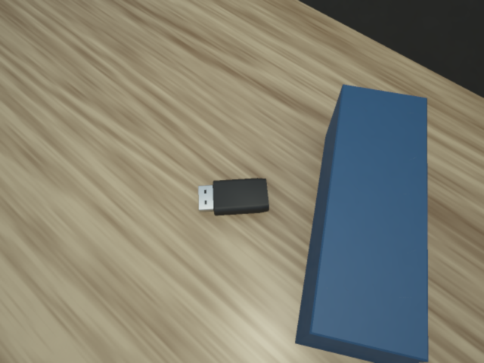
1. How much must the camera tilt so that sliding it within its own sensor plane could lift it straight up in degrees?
Approx. 62°
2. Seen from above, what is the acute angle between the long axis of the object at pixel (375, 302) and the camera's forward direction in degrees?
Approx. 14°
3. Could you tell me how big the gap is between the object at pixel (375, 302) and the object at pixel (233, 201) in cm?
Approx. 3.0 centimeters
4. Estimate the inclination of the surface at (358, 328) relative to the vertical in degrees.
Approx. 90°
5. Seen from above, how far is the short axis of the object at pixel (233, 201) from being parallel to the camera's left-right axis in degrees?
Approx. 87°
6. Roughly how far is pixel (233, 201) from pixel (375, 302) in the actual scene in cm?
Approx. 11.1 centimeters
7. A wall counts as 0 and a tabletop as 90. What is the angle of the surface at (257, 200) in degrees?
Approx. 89°
